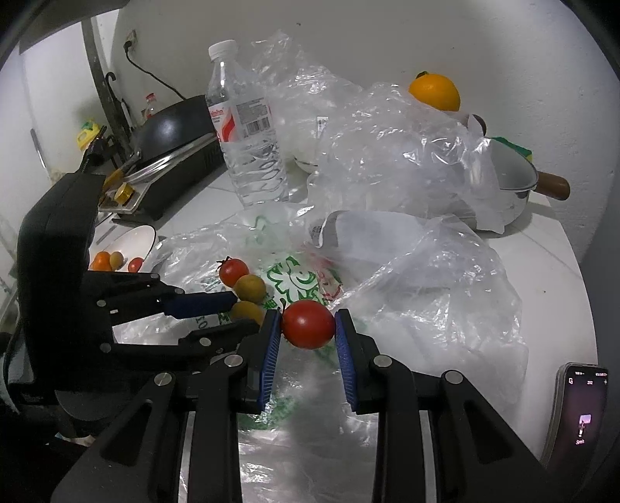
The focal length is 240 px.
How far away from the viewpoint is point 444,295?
137mm

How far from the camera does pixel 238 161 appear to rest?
24.8cm

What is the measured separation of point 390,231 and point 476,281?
0.213ft

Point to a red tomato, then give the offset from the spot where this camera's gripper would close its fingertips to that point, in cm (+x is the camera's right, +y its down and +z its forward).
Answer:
[309, 324], offset (0.0, -0.2, -1.9)

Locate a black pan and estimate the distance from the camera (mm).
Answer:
(171,127), 411 mm

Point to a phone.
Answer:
(577, 418)

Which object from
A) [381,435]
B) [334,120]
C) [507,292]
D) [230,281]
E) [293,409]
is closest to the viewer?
[381,435]

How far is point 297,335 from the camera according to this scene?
11.0cm

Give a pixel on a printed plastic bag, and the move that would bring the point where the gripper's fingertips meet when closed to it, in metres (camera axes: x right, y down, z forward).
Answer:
(295, 278), offset (-0.012, -0.013, 0.088)

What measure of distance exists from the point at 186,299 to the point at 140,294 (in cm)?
3.6

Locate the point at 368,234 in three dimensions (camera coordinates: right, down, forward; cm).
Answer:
(4.1, -1.2, 15.2)

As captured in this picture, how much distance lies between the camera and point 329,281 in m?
0.179

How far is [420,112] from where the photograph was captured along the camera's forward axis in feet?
0.380

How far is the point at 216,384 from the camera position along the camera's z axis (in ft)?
0.212

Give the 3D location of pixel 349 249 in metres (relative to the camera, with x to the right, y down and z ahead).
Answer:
(0.028, -0.002, 0.156)

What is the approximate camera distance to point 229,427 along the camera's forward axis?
0.049 m

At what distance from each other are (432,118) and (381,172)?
51 mm

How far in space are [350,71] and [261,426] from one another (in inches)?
23.42

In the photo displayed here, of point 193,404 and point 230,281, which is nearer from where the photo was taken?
point 193,404

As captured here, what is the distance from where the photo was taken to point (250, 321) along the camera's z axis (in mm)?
163

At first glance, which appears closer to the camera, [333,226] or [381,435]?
[381,435]

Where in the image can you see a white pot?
(512, 173)

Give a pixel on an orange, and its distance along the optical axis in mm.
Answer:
[435, 92], 278 mm
